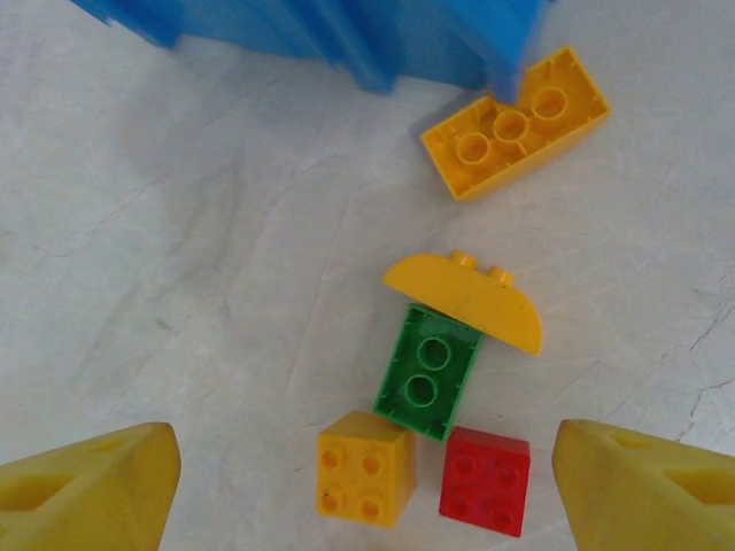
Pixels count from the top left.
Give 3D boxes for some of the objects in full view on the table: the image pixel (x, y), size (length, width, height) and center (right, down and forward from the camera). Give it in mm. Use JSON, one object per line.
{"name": "yellow toy brick", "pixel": [366, 462], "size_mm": [33, 33, 42], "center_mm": [2, 77, 186]}
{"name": "red toy brick", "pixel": [485, 480], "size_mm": [33, 31, 22], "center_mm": [48, 80, 181]}
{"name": "yellow toy brick", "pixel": [479, 149], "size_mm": [64, 34, 25], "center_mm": [59, -57, 183]}

